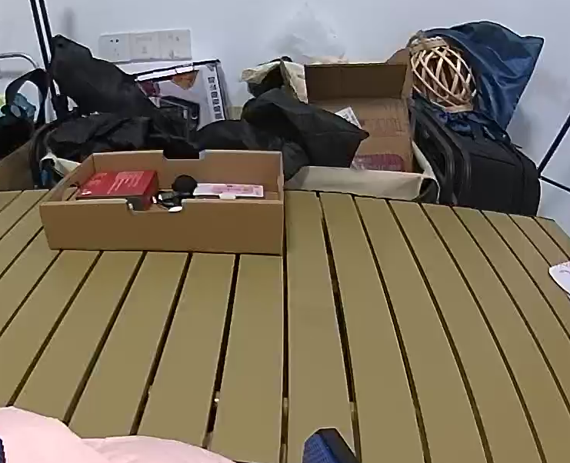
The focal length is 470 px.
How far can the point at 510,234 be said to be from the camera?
0.71 m

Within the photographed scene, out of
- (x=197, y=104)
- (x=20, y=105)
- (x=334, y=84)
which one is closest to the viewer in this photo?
(x=334, y=84)

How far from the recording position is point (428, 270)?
58.5cm

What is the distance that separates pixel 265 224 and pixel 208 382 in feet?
0.75

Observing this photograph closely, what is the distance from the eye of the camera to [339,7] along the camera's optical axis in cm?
114.0

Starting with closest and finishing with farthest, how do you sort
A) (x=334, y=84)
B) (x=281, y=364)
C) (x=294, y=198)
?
(x=281, y=364) → (x=294, y=198) → (x=334, y=84)

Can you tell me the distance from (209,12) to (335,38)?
0.33m

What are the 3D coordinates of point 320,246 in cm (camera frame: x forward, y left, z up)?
(61.9, -4.6, -1.9)

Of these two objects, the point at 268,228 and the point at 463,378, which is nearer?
the point at 463,378

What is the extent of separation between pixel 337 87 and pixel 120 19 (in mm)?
659

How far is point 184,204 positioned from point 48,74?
0.70 m

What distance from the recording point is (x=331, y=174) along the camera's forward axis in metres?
0.81

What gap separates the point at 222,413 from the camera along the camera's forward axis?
1.168ft

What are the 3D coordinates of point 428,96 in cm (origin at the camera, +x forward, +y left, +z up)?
(112.3, -37.2, 34.0)

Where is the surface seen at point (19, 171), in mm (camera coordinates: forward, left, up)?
(979, 608, 161)

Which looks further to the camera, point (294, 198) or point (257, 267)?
point (294, 198)

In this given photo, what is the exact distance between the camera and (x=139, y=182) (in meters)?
0.69

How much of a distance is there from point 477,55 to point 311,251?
2.535 ft

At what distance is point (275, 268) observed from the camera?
0.56m

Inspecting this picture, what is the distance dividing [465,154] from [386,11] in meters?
0.56

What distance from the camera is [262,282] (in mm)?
532

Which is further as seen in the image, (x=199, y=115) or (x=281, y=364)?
(x=199, y=115)

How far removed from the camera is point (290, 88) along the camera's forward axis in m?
0.97
